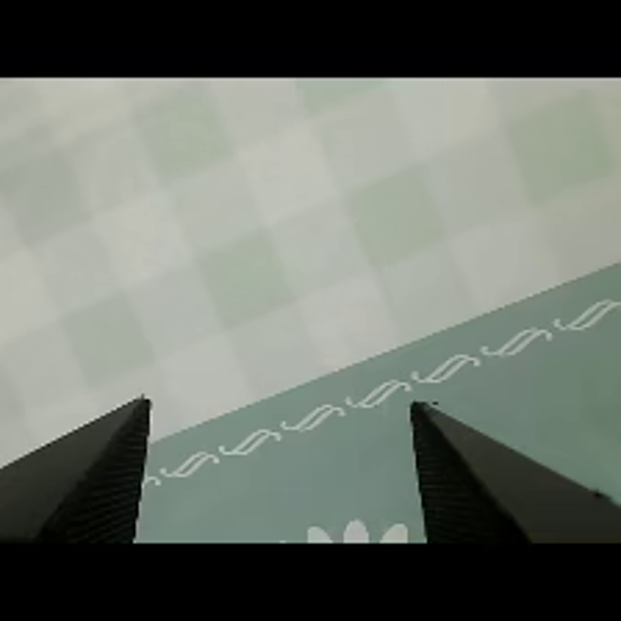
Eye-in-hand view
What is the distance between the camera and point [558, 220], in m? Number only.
0.306
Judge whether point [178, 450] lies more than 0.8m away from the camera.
No
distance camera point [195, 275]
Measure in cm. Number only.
33.1
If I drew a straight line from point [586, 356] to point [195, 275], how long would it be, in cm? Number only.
19.1
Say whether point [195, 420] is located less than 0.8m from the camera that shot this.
Yes
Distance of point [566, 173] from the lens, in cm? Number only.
30.2
